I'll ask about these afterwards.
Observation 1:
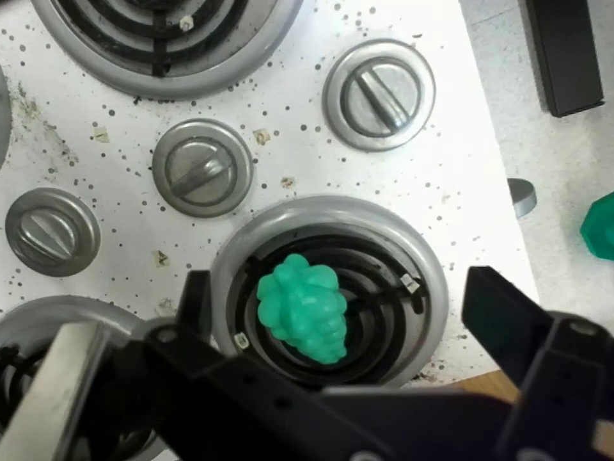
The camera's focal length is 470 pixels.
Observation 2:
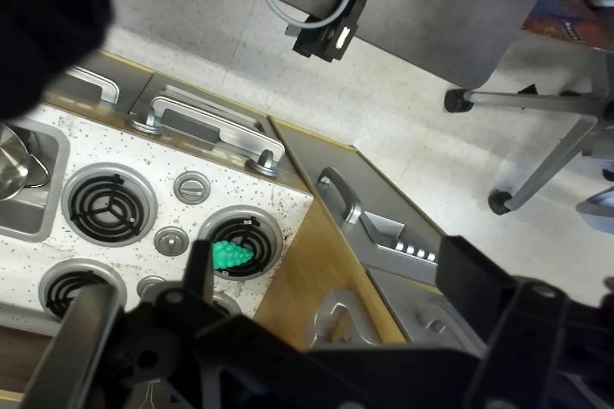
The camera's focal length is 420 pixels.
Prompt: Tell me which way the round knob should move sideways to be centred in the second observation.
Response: Right.

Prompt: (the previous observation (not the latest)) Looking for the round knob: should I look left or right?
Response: Left.

